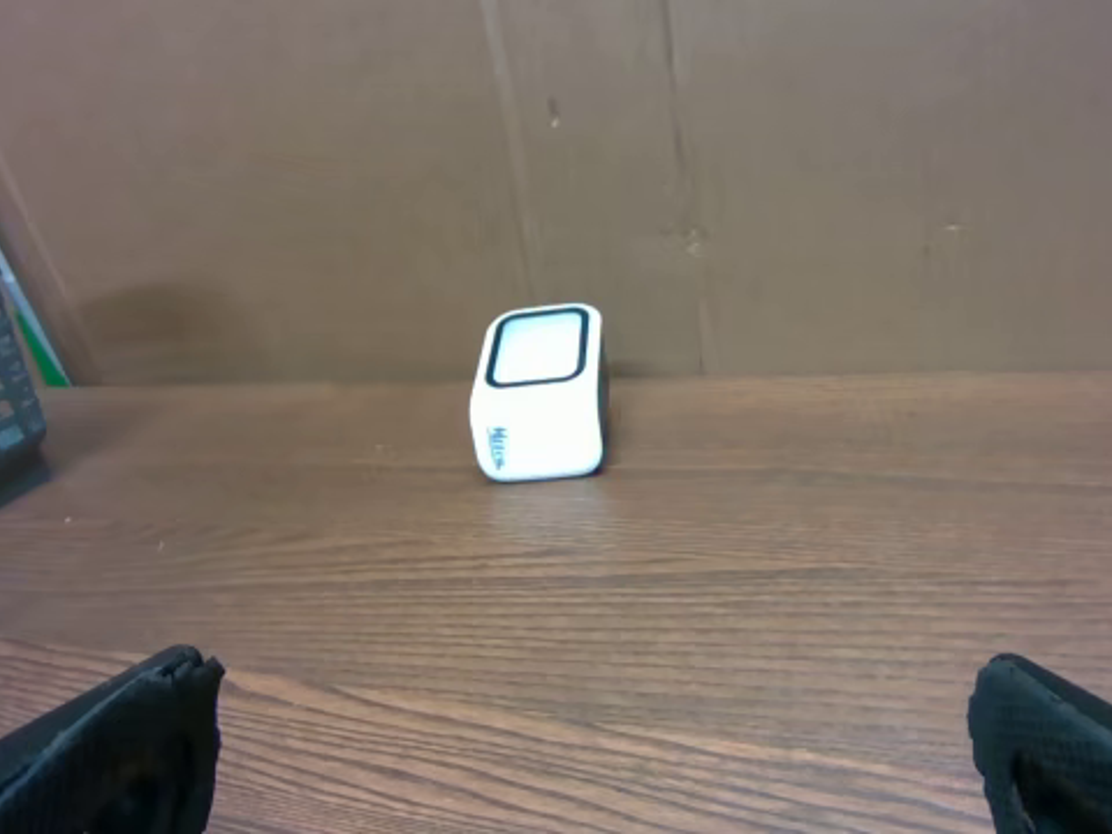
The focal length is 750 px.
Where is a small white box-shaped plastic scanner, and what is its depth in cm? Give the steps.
Location: (540, 369)
Opposite edges: (473, 392), (605, 392)
Span in pixels = 605 - 473 = 132 px
True span ≈ 9.2 cm
Depth = focal length · true span / span in pixels = 750 · 9.2 / 132 = 52.3 cm
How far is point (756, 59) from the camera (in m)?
0.533
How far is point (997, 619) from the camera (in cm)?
34.5
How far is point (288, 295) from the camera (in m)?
0.769
